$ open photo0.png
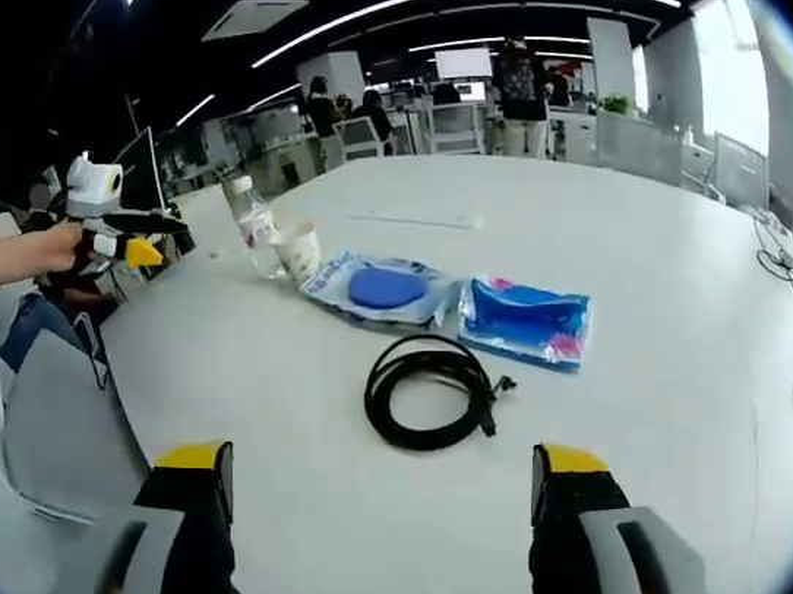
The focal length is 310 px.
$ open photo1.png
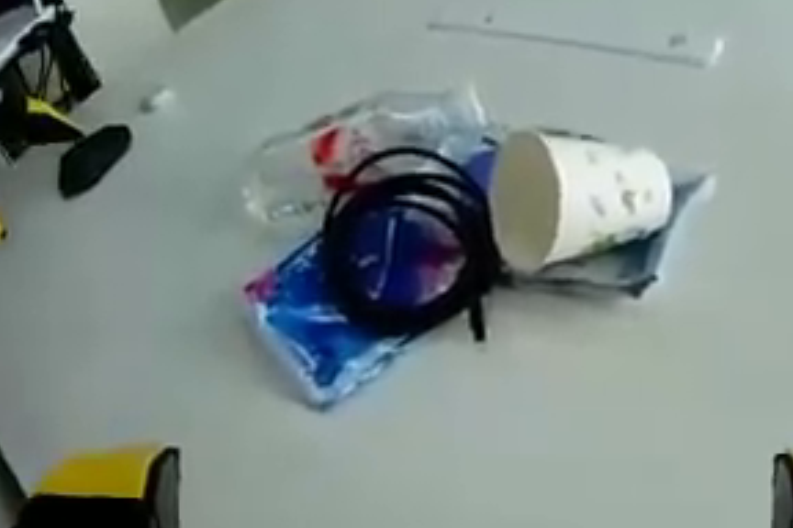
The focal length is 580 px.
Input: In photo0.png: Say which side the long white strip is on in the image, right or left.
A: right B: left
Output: B
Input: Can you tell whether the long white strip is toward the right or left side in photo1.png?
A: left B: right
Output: B
